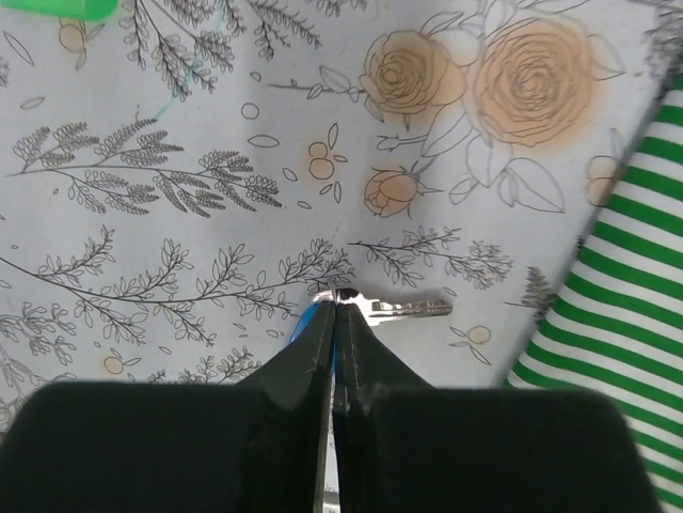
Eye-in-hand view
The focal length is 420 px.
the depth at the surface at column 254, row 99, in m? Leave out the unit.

0.145

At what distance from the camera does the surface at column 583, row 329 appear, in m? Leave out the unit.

0.146

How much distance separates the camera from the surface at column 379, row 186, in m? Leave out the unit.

0.149

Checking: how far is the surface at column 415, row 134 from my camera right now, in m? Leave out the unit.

0.143

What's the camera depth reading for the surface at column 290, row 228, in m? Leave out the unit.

0.158

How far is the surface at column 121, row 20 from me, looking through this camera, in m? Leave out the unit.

0.143

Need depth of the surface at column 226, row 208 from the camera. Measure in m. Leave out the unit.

0.158

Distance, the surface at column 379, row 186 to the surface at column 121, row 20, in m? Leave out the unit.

0.107

